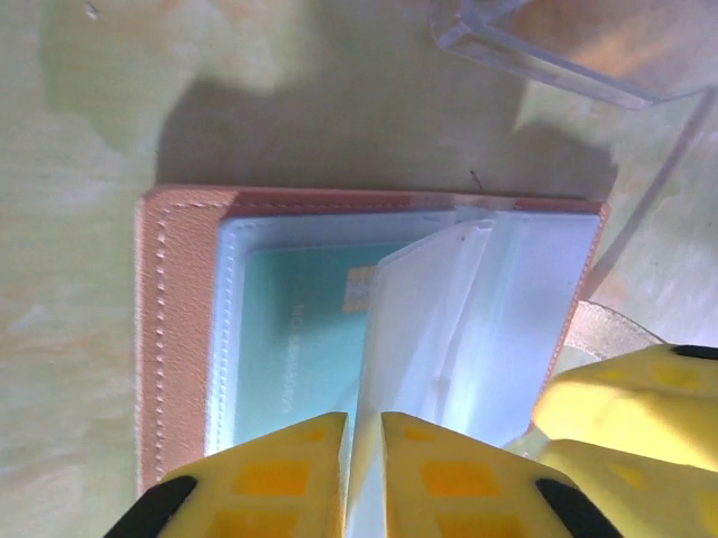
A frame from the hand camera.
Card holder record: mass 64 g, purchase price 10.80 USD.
Judge whether the card holder at <174, 335> lies more than 20 centimeters away from the camera. True or false? -> False
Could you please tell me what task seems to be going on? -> Turning a clear plastic sleeve
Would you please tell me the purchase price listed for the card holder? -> 10.80 USD
From the camera's point of view, is the spot at pixel <30, 404> more than 10 centimeters away? True or false? -> False
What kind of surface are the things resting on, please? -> A pale, marbled surface
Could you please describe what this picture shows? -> Yellow gripper fingers are at a clear plastic sleeve of an open pinkish-brown card holder with a teal card inside, with a clear plastic container nearby.
Give the depth of the spot at pixel <296, 20> relative to the camera. [centimetres] Digits only. -> 7.8
